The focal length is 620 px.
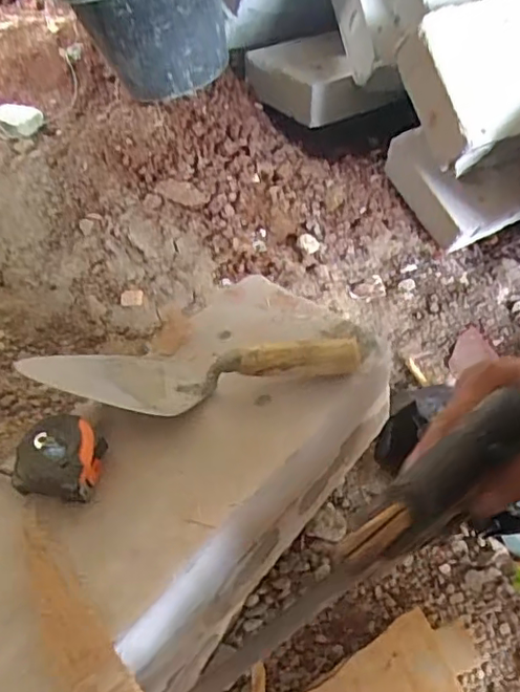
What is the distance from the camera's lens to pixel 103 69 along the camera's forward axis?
1.258 metres

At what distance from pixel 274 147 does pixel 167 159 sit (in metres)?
0.183

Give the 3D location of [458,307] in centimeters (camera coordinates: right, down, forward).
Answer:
(29.4, -5.6, 91.1)

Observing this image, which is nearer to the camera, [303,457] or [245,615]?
[303,457]

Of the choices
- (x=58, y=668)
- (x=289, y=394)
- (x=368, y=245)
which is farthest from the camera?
(x=368, y=245)

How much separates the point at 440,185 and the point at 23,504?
73.0 centimetres

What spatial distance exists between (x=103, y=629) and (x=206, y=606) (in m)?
0.118

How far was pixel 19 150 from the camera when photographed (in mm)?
1183

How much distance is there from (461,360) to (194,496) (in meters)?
0.507

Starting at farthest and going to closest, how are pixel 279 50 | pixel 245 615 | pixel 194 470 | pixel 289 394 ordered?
pixel 279 50, pixel 245 615, pixel 289 394, pixel 194 470

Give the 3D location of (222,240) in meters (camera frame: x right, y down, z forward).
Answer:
(-0.059, -0.170, 1.008)

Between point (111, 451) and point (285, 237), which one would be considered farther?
point (285, 237)

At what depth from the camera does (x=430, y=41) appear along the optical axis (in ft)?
2.694

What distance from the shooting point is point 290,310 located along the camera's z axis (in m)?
0.657

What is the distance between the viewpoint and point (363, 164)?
104.2cm

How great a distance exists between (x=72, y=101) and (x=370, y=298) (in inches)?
30.67

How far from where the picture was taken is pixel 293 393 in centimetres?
58.0

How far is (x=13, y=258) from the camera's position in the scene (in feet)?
3.458

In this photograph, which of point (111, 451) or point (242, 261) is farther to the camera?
point (242, 261)

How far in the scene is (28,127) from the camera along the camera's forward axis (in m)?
1.222

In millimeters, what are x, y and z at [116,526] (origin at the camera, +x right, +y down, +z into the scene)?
(-116, 147, 499)

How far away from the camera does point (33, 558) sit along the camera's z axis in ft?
1.548

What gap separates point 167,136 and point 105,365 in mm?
616
